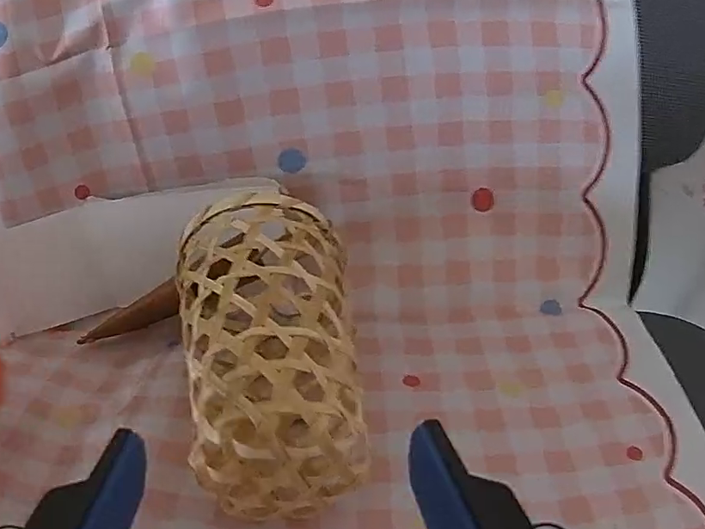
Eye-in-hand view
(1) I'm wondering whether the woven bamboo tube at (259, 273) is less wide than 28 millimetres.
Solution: No.
